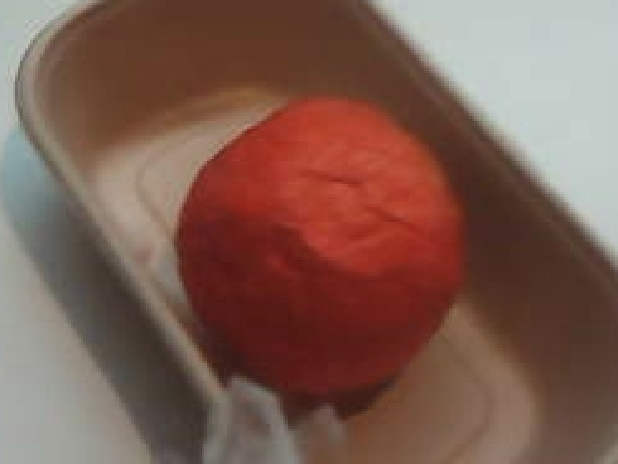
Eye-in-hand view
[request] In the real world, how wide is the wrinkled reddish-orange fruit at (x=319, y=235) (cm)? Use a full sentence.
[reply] A gripper closing on the wrinkled reddish-orange fruit at (x=319, y=235) needs an opening of about 7.0 cm.
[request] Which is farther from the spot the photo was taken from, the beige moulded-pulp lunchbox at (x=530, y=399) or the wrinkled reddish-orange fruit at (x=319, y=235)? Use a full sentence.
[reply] When the beige moulded-pulp lunchbox at (x=530, y=399) and the wrinkled reddish-orange fruit at (x=319, y=235) are compared by camera distance, the farther is the beige moulded-pulp lunchbox.
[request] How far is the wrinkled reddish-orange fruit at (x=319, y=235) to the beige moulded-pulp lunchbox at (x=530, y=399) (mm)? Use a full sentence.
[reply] In the real scene, the wrinkled reddish-orange fruit at (x=319, y=235) and the beige moulded-pulp lunchbox at (x=530, y=399) are separated by 87 mm, point to point.
